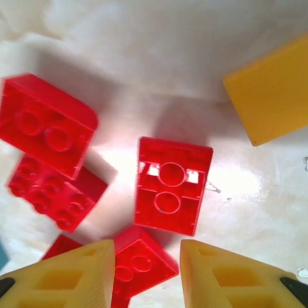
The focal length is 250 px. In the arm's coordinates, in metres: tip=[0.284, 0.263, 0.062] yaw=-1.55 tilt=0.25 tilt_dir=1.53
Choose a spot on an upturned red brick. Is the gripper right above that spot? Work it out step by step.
Upturned red brick: at (171, 186)
Going straight down, the gripper lands at: (163, 201)
Offset right in the image ~ 0.003 m
Offset up in the image ~ 0.009 m
Image right, in the arm's axes = (cos(yaw), sin(yaw)) = (cos(-1.55), sin(-1.55)) = (0.021, -1.000)
Image up, in the arm's axes = (-sin(yaw), cos(yaw)) = (1.000, 0.021)
Move = offset right * image right + offset up * image up = 0.003 * (0.021, -1.000) + 0.009 * (1.000, 0.021) = (0.009, -0.003) m
Goal = tip + move = (0.284, 0.263) + (0.009, -0.003) = (0.293, 0.260) m
Length of the move = sqrt(0.009**2 + (-0.003)**2) = 0.009 m
Lined up (within 0.02 m)? 0.009 < 0.02, so yes
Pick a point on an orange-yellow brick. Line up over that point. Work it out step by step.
Orange-yellow brick: at (290, 86)
Going straight down, the gripper lands at: (163, 201)
Offset right in the image ~ 0.046 m
Offset up in the image ~ 0.055 m
Image right, in the arm's axes = (cos(yaw), sin(yaw)) = (cos(-1.55), sin(-1.55)) = (0.021, -1.000)
Image up, in the arm's axes = (-sin(yaw), cos(yaw)) = (1.000, 0.021)
Move = offset right * image right + offset up * image up = 0.046 * (0.021, -1.000) + 0.055 * (1.000, 0.021) = (0.056, -0.045) m
Goal = tip + move = (0.284, 0.263) + (0.056, -0.045) = (0.340, 0.218) m
Length of the move = sqrt(0.056**2 + (-0.045)**2) = 0.072 m
Lined up to begin with (within 0.02 m)? 0.072 >= 0.02, so no
